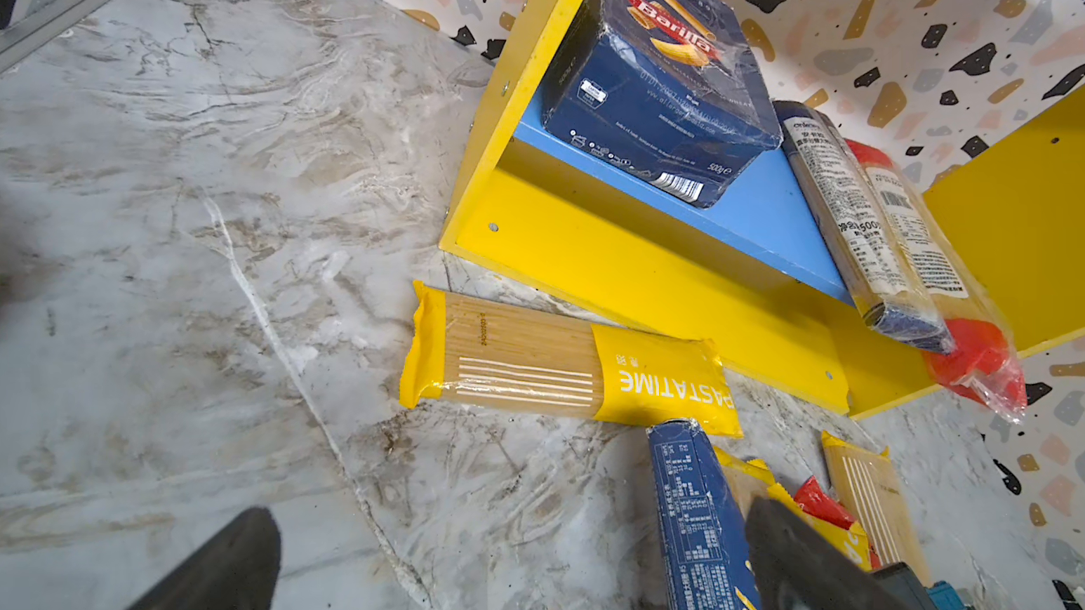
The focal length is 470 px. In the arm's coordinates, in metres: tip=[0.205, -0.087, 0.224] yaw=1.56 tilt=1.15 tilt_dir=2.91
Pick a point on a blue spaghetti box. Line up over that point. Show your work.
Blue spaghetti box: at (657, 99)
Where the gripper would land: (333, 609)
Gap right in the image ≈ 0.109 m
Gap up in the image ≈ 0.225 m
Image right, in the arm's axes = (cos(yaw), sin(yaw)) = (cos(1.56), sin(1.56)) = (0.011, 1.000)
Image up, in the arm's axes = (-sin(yaw), cos(yaw)) = (-1.000, 0.011)
Move = gap right · image right + gap up · image up = 0.109 · (0.011, 1.000) + 0.225 · (-1.000, 0.011) = (-0.224, 0.111) m
Goal = tip + move = (0.205, -0.087) + (-0.224, 0.111) = (-0.019, 0.024) m
Length of the move = √((-0.224)² + 0.111²) = 0.250 m
Lined up already (within 0.02 m)? 0.250 ≥ 0.02, so no
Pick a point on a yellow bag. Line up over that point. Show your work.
Yellow bag: at (493, 354)
Where the gripper would land: (333, 609)
Gap right in the image ≈ 0.079 m
Gap up in the image ≈ 0.144 m
Image right, in the arm's axes = (cos(yaw), sin(yaw)) = (cos(1.56), sin(1.56)) = (0.011, 1.000)
Image up, in the arm's axes = (-sin(yaw), cos(yaw)) = (-1.000, 0.011)
Move = gap right · image right + gap up · image up = 0.079 · (0.011, 1.000) + 0.144 · (-1.000, 0.011) = (-0.143, 0.081) m
Goal = tip + move = (0.205, -0.087) + (-0.143, 0.081) = (0.062, -0.006) m
Length of the move = √((-0.143)² + 0.081²) = 0.164 m
Lined up already (within 0.02 m)? 0.164 ≥ 0.02, so no
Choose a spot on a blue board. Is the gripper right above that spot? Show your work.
Blue board: at (760, 219)
Where the gripper would land: (333, 609)
Gap right in the image ≈ 0.265 m
Gap up in the image ≈ 0.242 m
Image right, in the arm's axes = (cos(yaw), sin(yaw)) = (cos(1.56), sin(1.56)) = (0.011, 1.000)
Image up, in the arm's axes = (-sin(yaw), cos(yaw)) = (-1.000, 0.011)
Move = gap right · image right + gap up · image up = 0.265 · (0.011, 1.000) + 0.242 · (-1.000, 0.011) = (-0.239, 0.268) m
Goal = tip + move = (0.205, -0.087) + (-0.239, 0.268) = (-0.034, 0.181) m
Length of the move = √((-0.239)² + 0.268²) = 0.359 m
Lined up (within 0.02 m)? 0.359 ≥ 0.02, so no
